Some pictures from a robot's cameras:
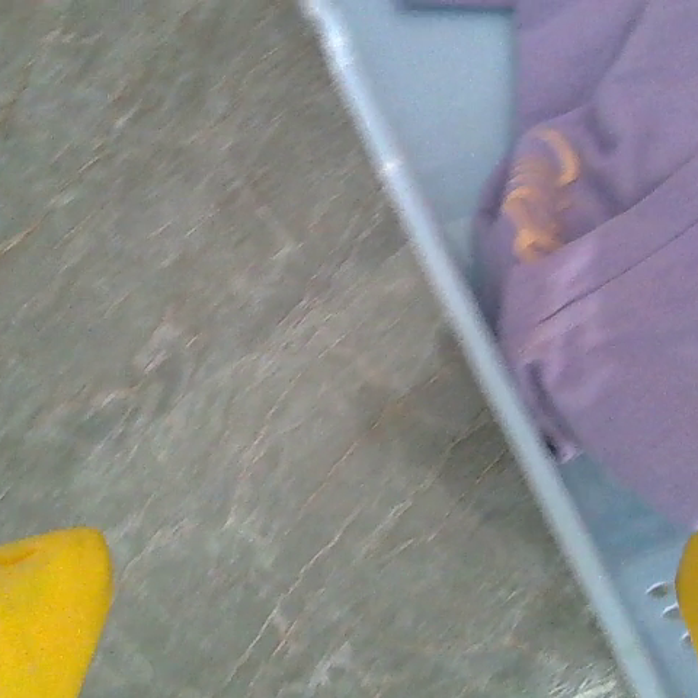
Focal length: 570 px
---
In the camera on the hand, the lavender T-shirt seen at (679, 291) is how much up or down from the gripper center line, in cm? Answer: Shift 1.6cm up to line up.
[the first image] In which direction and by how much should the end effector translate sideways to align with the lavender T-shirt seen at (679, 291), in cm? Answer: 8.1cm right or so.
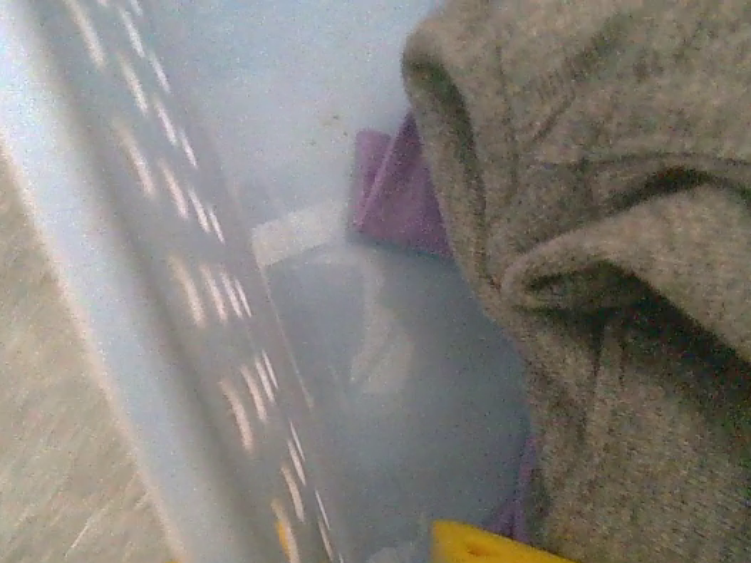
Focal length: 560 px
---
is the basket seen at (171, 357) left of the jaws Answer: yes
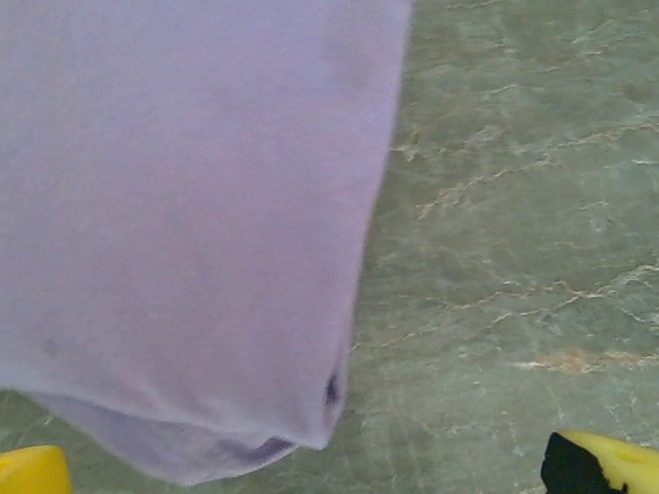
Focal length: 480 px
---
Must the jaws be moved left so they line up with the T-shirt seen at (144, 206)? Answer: yes
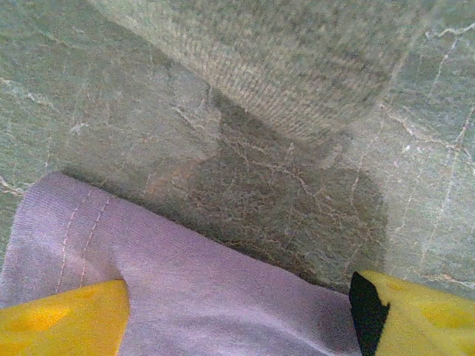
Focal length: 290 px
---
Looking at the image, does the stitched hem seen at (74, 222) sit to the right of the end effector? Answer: no
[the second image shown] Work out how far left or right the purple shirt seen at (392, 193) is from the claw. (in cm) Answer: Around 0.3cm right.
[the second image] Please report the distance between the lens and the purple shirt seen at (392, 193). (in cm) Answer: Close to 12.8cm.
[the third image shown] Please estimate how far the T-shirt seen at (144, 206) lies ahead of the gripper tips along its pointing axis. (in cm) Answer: 9.1cm ahead.
